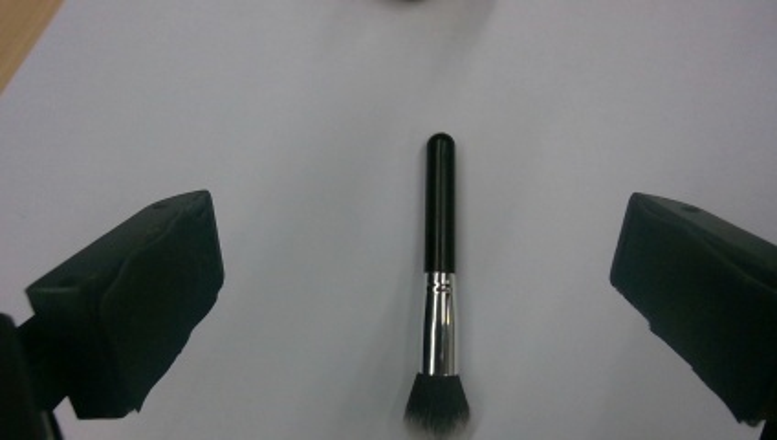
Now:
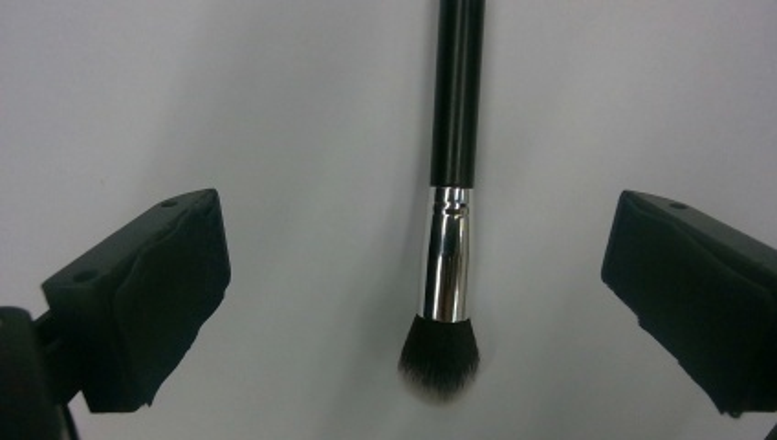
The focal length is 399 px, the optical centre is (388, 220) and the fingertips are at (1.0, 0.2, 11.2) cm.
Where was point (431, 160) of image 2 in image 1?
[424, 254]
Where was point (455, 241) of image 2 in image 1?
[444, 312]
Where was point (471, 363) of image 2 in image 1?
[461, 412]
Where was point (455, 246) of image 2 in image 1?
[445, 316]
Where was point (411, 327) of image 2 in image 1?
[413, 383]
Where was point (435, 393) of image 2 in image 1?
[431, 434]
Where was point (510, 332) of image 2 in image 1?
[495, 392]
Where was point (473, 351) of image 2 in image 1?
[463, 402]
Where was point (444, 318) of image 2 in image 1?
[438, 373]
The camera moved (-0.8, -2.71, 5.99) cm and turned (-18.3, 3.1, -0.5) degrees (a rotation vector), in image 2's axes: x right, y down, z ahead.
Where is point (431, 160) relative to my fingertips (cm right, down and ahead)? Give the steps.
Same point in image 1: (424, 254)
Lens distortion: small
Without the rotation = (424, 254) rotated by (18.3, -3.1, 0.5) degrees = (403, 125)
Disparity in y = 125 - 160 = -35 px
Pixels from centre = 125 - 220 = -95 px
Depth = (focal length * move down - pixels from centre * move ahead) / disparity = (399 * (-2.71) - (-95) * 5.99) / (-35) = (-1081.29 - (-569.05)) / (-35) = -512.24 / (-35) = 14.6 cm
Right of the camera = (x - centre x) * depth / focal length = (431 - 388) * 14.6 / 399 = 1.6 cm
Down from the camera = (y - centre y) * depth / focal length = (160 - 220) * 14.6 / 399 = -2.2 cm
Offset = (right, down, depth) - fingertips = (1.6, -2.2, 14.6) - (1.0, 0.2, 11.2) = (0.6, -2.4, 3.4) cm
Would closing now pinch that exact spot? no
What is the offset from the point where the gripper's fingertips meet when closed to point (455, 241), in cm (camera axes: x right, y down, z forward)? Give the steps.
Same point in image 1: (444, 312)
Lens distortion: small
Without the rotation = (444, 312) rotated by (18.3, -3.1, 0.5) degrees = (421, 183)
Disparity in y = 183 - 241 = -58 px
Pixels from centre = 183 - 220 = -37 px
Depth = (focal length * move down - pixels from centre * move ahead) / disparity = (399 * (-2.71) - (-37) * 5.99) / (-58) = (-1081.29 - (-221.63)) / (-58) = -859.66 / (-58) = 14.8 cm
Right of the camera = (x - centre x) * depth / focal length = (455 - 388) * 14.8 / 399 = 2.5 cm
Down from the camera = (y - centre y) * depth / focal length = (241 - 220) * 14.8 / 399 = 0.8 cm
Offset = (right, down, depth) - fingertips = (2.5, 0.8, 14.8) - (1.0, 0.2, 11.2) = (1.5, 0.6, 3.6) cm
Would closing now pinch that exact spot? no
